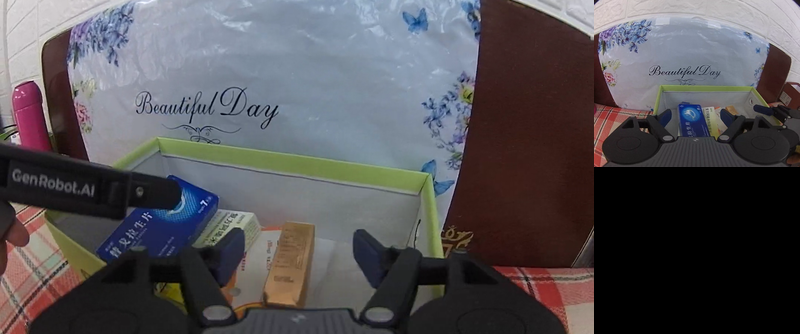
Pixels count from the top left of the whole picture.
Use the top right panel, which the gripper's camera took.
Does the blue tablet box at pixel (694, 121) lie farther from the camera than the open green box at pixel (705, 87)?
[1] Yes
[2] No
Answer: 2
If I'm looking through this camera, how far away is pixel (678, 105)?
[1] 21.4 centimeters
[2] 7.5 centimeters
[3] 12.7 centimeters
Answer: 1
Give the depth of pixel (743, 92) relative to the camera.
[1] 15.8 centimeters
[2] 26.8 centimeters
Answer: 2
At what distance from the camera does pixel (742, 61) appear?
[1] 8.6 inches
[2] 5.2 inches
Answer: 1
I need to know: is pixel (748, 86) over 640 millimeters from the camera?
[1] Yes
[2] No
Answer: 2
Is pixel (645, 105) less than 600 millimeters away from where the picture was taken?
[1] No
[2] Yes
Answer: 2
